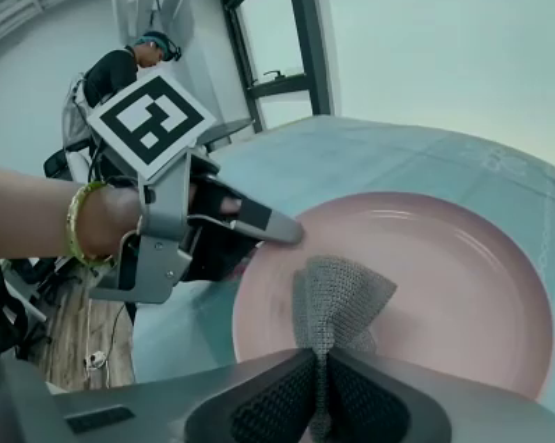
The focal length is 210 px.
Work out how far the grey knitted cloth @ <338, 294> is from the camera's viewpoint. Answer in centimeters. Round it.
Somewhere near 11cm.
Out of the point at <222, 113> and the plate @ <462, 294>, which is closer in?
The nearer one is the plate @ <462, 294>.
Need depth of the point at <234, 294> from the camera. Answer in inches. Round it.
Approximately 8in.
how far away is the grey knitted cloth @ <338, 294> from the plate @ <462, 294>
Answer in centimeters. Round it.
approx 13cm
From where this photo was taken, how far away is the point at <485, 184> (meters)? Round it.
Close to 0.23m.
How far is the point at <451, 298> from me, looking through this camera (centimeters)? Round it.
Close to 13cm.
